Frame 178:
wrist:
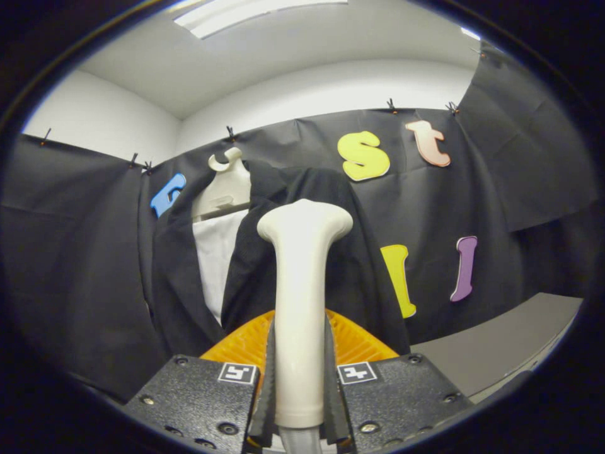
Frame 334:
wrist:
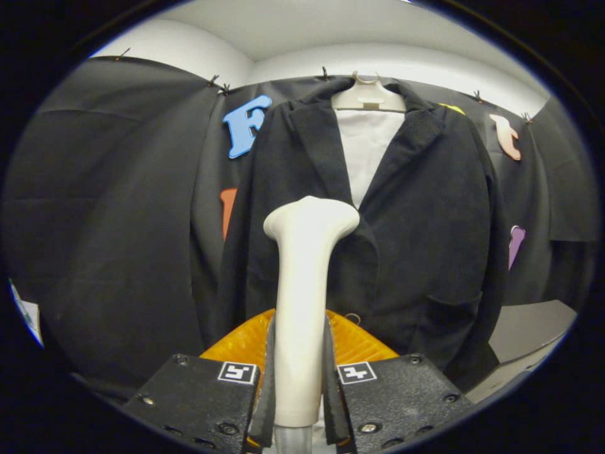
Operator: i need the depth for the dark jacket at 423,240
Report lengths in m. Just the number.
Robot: 0.218
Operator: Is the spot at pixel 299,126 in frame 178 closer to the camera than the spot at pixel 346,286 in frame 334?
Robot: No
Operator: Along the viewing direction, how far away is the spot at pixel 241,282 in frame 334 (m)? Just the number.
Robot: 0.291
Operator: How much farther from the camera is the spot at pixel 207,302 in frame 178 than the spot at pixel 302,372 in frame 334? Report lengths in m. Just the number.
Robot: 0.182
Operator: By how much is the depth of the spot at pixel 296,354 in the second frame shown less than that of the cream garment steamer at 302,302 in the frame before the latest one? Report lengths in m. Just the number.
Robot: 0.022
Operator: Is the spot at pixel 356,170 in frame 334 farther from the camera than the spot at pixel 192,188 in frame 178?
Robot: No
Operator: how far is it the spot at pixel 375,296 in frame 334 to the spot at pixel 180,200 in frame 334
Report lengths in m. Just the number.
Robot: 0.801
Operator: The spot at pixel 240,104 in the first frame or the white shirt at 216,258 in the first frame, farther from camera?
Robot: spot at pixel 240,104 in the first frame
